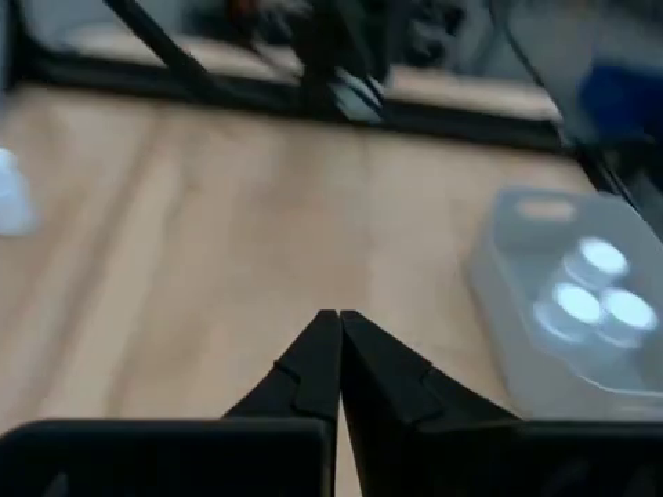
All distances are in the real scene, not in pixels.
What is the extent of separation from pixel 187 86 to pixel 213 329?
15.14 inches

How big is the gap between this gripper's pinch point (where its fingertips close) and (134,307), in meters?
0.304

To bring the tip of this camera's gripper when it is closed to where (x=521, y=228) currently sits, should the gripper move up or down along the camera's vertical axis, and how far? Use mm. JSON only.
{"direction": "up", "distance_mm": 40}

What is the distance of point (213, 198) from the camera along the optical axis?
18.64 inches

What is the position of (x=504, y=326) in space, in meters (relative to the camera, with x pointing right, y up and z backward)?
(0.144, -0.066, -0.384)

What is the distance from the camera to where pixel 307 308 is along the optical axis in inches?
15.64

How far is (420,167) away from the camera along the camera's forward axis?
0.583 m

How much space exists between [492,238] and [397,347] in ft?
1.191

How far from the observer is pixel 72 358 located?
320 mm

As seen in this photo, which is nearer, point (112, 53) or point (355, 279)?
point (355, 279)

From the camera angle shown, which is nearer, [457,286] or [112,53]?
[457,286]

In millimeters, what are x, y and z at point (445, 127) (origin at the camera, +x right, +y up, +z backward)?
(158, 170, -638)

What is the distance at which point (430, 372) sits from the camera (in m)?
0.072

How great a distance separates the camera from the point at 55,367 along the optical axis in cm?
31.2

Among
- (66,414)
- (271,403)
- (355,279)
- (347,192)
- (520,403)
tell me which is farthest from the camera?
(347,192)

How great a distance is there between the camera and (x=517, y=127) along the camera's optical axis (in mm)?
673

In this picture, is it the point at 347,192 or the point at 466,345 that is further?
the point at 347,192

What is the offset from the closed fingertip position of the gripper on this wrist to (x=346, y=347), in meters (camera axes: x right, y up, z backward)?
(0.003, 0.001, 0.025)

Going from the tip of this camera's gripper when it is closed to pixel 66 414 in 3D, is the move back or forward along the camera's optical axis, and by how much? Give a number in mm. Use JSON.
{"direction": "forward", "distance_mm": 183}

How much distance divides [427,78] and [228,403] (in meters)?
0.640

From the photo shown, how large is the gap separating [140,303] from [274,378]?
33.8 cm

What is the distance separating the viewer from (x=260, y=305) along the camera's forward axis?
1.278ft

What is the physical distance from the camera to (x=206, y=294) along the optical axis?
0.386 m

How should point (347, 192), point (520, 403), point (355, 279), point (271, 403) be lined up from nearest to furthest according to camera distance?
point (271, 403) → point (520, 403) → point (355, 279) → point (347, 192)

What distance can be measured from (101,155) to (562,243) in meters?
0.520

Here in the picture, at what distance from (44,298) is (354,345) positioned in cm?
36.3

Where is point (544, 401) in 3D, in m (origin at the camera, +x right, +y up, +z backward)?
(0.153, -0.110, -0.330)
